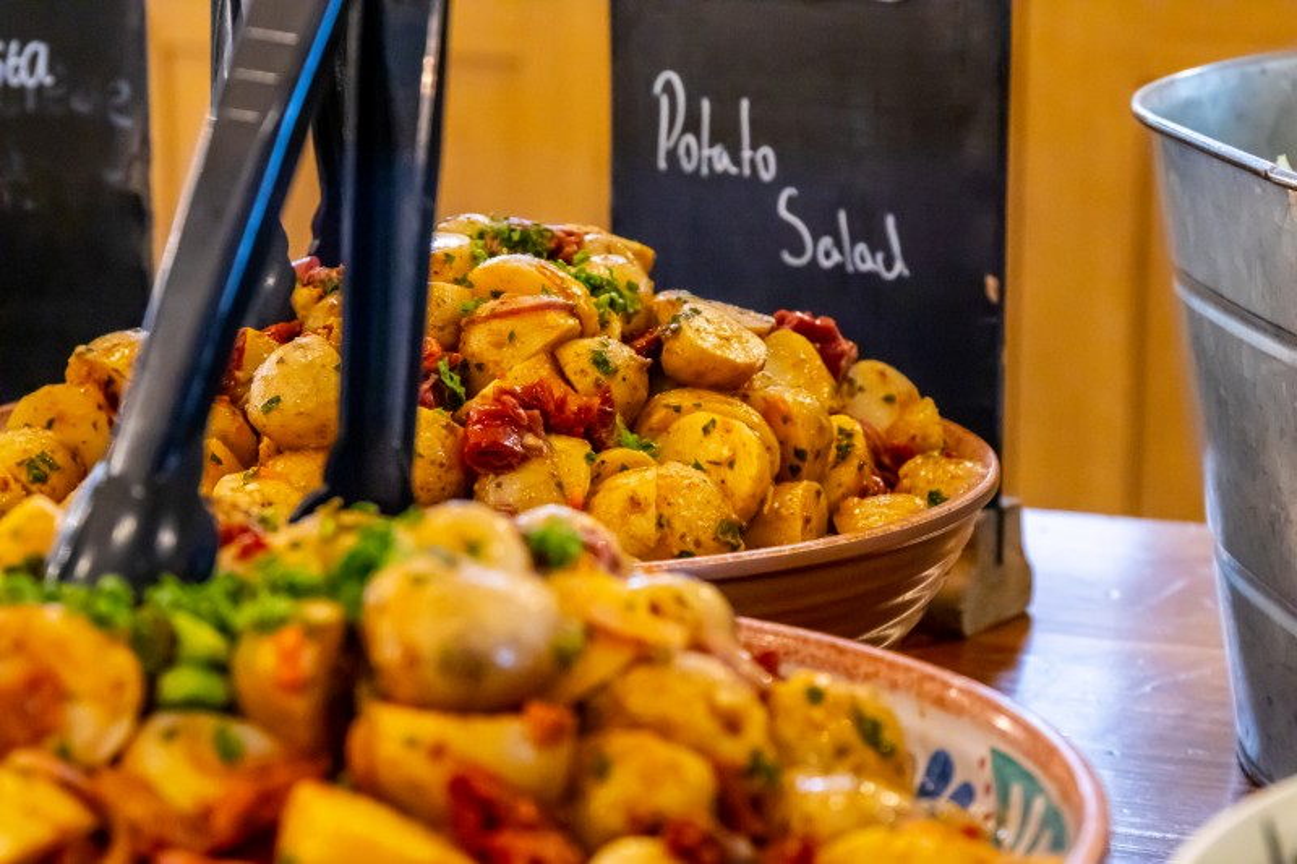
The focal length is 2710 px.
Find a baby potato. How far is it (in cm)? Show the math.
Position in the image: (454, 744)
Edges: (347, 757), (576, 749)
Size in pixels = √((576 - 347)² + (757 - 749)²) = 229 px
Real size ≈ 4.8 cm
Distance = focal length · real size / size in pixels = 2710 · 4.8 / 229 = 56.8 cm
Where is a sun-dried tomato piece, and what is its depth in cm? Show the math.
Position in the image: (822, 339)
Edges: (780, 310), (853, 362)
Size in pixels = √((853 - 780)² + (362 - 310)²) = 90 px
Real size ≈ 3.2 cm
Distance = focal length · real size / size in pixels = 2710 · 3.2 / 90 = 96.4 cm
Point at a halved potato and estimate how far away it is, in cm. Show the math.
Position in the image: (706, 402)
Edges: (644, 406), (774, 432)
Size in pixels = √((774 - 644)² + (432 - 406)²) = 133 px
Real size ≈ 4.4 cm
Distance = focal length · real size / size in pixels = 2710 · 4.4 / 133 = 89.7 cm
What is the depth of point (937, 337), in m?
1.051
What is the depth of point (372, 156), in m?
0.711
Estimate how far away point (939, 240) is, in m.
1.044
